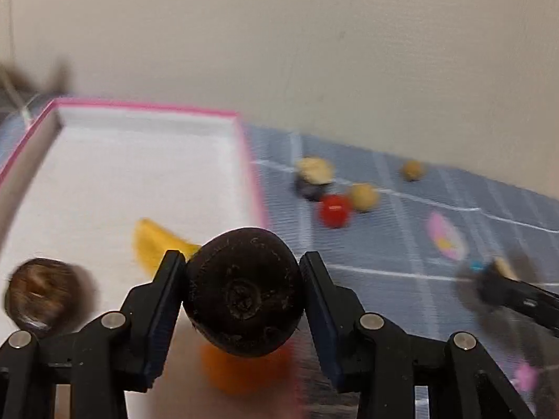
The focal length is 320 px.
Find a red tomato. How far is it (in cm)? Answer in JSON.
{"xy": [335, 207], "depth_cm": 24.4}
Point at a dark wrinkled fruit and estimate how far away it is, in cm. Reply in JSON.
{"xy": [244, 299], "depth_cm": 10.1}
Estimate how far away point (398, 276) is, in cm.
22.5
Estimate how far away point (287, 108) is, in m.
0.36
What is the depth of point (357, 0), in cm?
27.7
